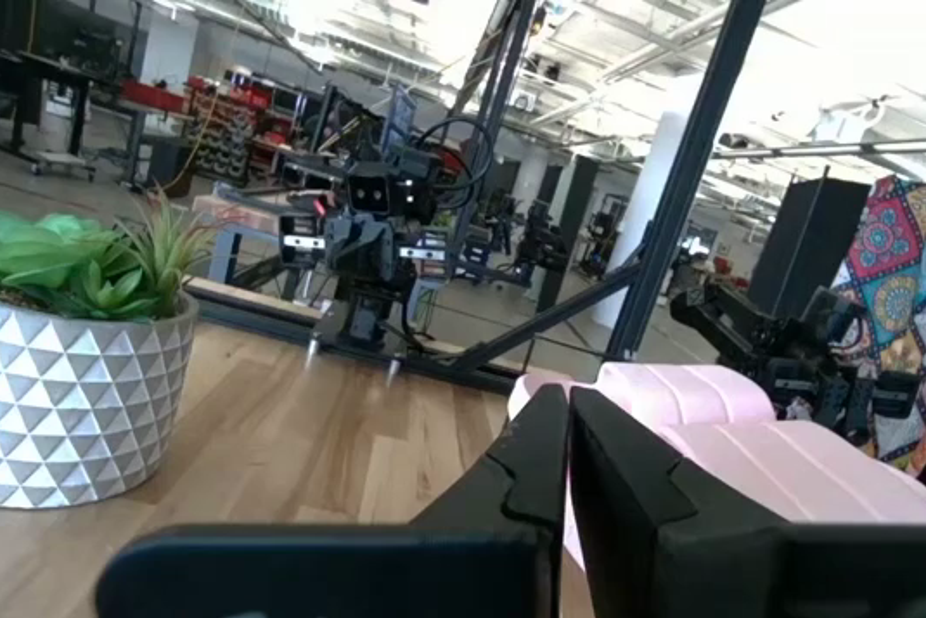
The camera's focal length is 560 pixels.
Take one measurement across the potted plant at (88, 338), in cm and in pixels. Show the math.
True span ≈ 18.2 cm
Edges: (88, 220), (88, 501)
Span in the image = 501 − 220 = 281 px
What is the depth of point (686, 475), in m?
0.069
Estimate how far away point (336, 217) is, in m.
0.660
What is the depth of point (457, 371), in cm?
78.6
